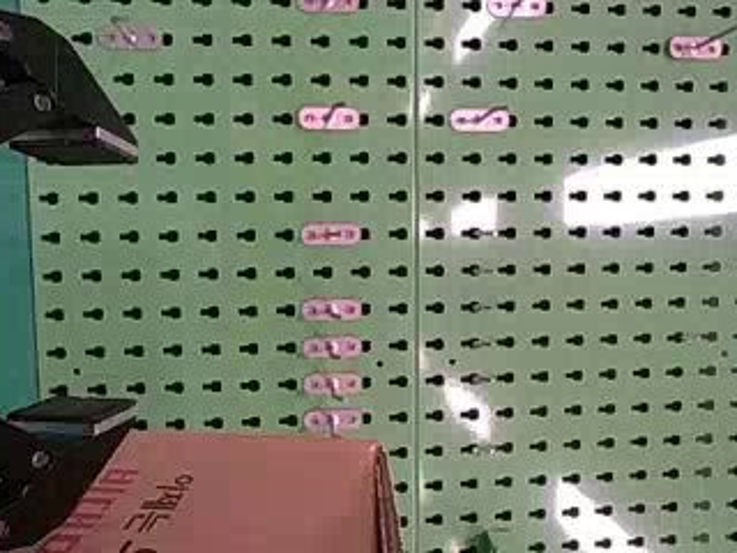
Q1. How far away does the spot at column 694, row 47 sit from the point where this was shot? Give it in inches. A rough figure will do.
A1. Depth: 27 inches.

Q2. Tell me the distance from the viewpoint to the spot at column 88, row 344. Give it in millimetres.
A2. Somewhere near 617 millimetres.

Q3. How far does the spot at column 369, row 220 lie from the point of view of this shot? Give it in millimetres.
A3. Around 647 millimetres.

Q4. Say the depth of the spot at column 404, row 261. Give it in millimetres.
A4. I'd say 656 millimetres.

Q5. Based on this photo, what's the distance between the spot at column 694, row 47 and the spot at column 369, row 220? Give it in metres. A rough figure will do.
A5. Best guess: 0.49 metres.

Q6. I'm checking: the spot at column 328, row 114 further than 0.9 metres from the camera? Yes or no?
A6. No.

